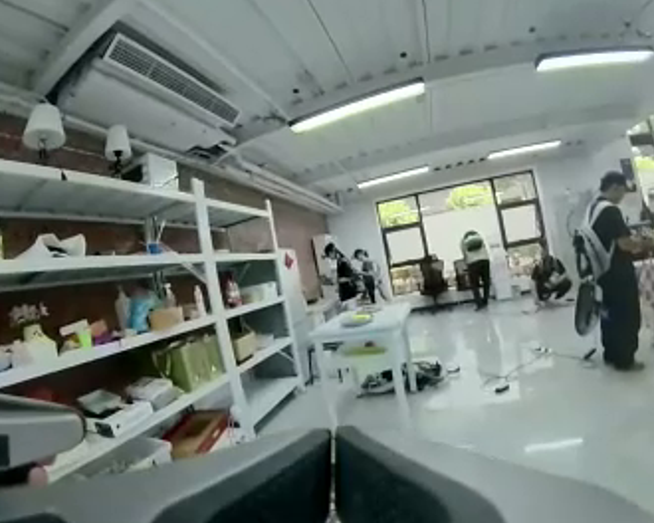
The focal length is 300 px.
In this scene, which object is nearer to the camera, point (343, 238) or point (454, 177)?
point (454, 177)

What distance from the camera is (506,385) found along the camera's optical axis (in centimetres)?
208.0

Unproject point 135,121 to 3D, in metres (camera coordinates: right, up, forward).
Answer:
(-1.455, 1.083, 1.972)

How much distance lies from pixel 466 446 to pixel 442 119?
3.87 m

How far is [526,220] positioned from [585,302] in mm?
4033

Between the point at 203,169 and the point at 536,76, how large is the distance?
12.712 feet

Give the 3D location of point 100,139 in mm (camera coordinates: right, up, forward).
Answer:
(-1772, 977, 1954)

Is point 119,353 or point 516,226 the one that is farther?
point 516,226

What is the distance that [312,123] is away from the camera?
8.515 feet

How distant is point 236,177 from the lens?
346.2 centimetres

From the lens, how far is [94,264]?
4.016 ft

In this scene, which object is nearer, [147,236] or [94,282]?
[94,282]

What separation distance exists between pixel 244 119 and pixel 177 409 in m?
2.83

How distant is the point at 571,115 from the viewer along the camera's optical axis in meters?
3.52

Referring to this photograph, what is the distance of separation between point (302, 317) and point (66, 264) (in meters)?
2.45

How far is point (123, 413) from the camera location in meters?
1.17

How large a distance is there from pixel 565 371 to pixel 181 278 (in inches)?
135.74

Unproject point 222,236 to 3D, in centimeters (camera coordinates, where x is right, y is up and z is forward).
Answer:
(-115.2, 28.2, 322.3)

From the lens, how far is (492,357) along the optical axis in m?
2.76

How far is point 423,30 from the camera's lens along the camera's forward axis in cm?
203.6

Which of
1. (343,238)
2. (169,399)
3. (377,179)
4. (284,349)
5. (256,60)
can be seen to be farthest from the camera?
(343,238)

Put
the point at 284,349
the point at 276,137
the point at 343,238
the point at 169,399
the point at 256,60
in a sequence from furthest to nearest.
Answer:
the point at 343,238 → the point at 276,137 → the point at 284,349 → the point at 256,60 → the point at 169,399

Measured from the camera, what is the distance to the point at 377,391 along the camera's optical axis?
2496mm
